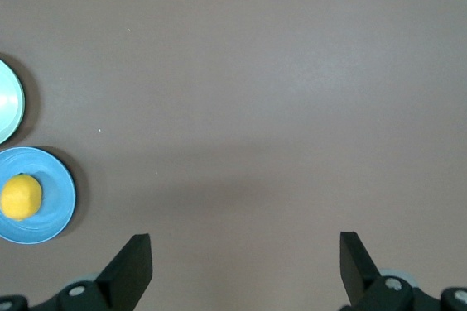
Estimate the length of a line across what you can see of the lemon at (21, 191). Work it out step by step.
Physical span ≈ 8.6 cm
Opposite edges: (18, 220), (23, 175)
Span in pixels = √((23 − 18)² + (220 − 175)²) = 45 px
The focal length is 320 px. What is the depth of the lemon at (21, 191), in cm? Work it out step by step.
Distance = focal length × physical span / span in pixels = 320 × 8.6 / 45 = 61.2 cm
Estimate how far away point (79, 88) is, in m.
0.641
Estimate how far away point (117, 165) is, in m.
0.650
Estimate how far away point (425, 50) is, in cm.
61.7
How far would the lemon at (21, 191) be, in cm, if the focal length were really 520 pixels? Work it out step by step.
Distance = focal length × physical span / span in pixels = 520 × 8.6 / 45 = 99.4 cm
